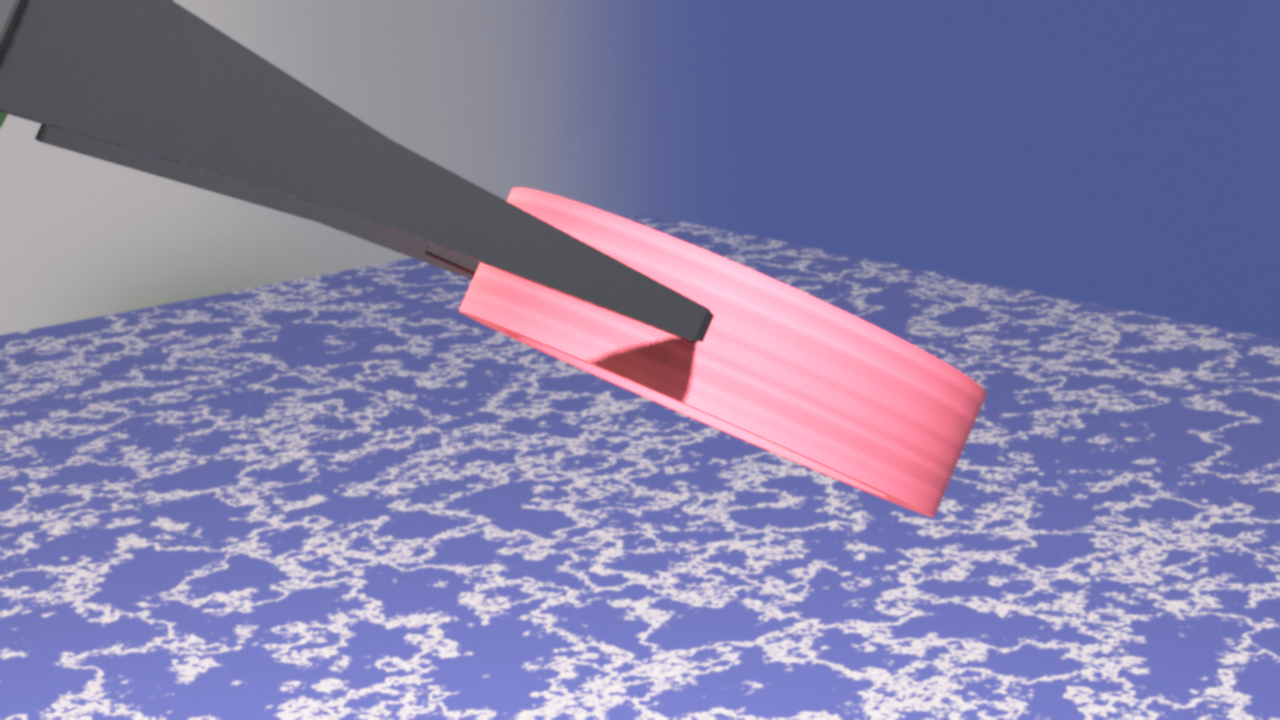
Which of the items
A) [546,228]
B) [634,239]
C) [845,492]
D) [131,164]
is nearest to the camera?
[546,228]

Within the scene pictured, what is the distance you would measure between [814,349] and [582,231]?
0.143 ft

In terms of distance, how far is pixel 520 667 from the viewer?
300.8 centimetres

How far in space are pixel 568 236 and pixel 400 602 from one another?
3000 mm

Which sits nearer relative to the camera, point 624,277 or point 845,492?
point 624,277

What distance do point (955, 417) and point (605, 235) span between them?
6.9cm

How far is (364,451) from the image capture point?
406.7cm

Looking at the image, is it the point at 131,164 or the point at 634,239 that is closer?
the point at 634,239

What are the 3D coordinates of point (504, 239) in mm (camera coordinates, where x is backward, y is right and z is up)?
(-322, -21, 18)

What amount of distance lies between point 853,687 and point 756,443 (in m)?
2.521

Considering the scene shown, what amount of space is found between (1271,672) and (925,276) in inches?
99.97

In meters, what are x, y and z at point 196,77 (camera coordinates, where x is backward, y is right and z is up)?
(-0.310, -0.065, 0.041)

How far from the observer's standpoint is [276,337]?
4998 mm

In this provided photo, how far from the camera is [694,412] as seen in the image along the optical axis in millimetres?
425

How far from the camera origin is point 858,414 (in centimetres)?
34.6

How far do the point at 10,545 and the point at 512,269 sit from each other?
3.477 meters

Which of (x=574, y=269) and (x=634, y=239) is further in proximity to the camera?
(x=634, y=239)

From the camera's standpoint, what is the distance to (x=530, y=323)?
13.90 inches

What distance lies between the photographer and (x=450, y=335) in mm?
4944

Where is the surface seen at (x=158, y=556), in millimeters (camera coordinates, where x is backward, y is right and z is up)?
(-3532, -803, -328)

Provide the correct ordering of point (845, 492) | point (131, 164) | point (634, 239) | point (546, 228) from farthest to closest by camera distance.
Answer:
1. point (845, 492)
2. point (131, 164)
3. point (634, 239)
4. point (546, 228)

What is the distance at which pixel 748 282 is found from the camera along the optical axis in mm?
341

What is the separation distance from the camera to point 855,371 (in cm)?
34.5
